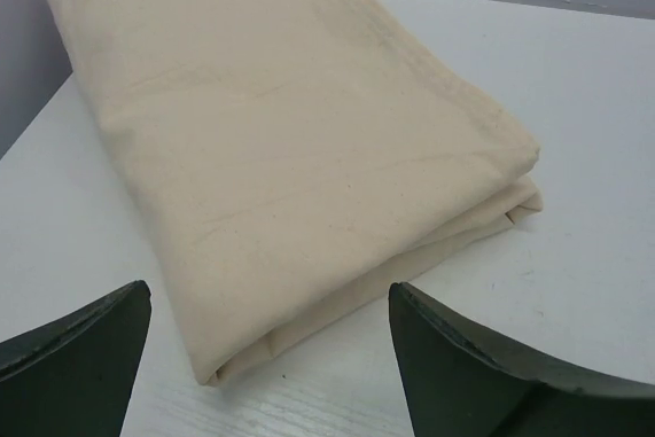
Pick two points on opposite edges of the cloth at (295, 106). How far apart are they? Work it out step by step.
Physical size ≈ 18.0 cm
Opposite edges: (121, 176), (429, 53)
Size in the image = √((429 − 121)² + (176 − 53)²) = 332 px
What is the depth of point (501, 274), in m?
0.246
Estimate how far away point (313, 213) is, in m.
0.200
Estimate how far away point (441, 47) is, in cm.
36.0
